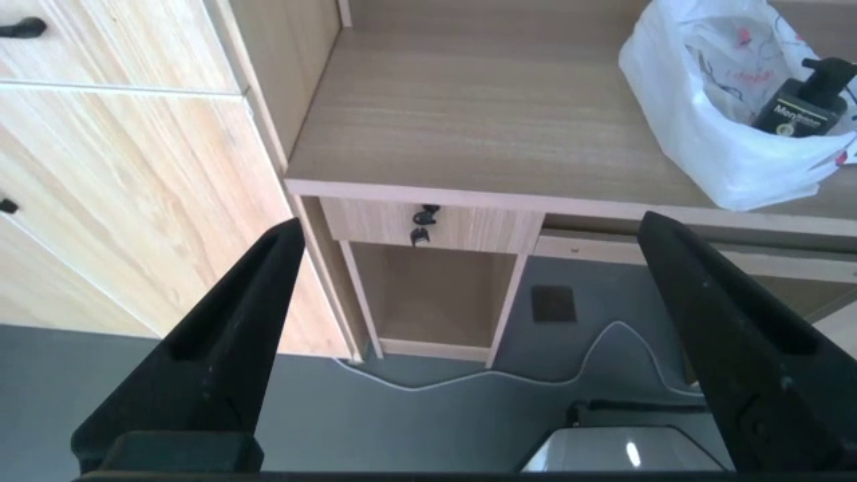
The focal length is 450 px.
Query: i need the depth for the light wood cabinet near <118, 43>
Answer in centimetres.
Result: ~39.1 centimetres.
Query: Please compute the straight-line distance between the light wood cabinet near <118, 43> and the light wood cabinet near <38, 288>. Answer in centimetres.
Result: ~71.4 centimetres.
